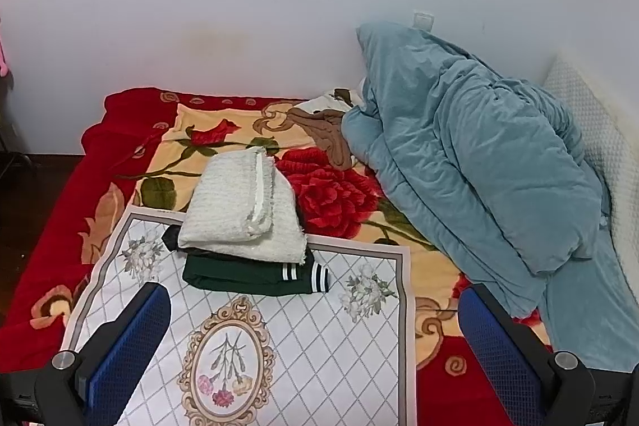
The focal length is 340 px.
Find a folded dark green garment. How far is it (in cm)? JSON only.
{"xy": [254, 276], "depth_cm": 86.4}
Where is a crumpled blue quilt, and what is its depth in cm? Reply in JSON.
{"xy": [473, 164], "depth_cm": 96.4}
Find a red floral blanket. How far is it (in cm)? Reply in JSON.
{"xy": [136, 141], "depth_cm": 127.4}
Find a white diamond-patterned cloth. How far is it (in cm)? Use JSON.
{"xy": [259, 394], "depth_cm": 69.1}
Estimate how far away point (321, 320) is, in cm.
85.2
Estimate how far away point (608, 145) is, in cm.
106.9
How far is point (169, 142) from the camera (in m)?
1.304
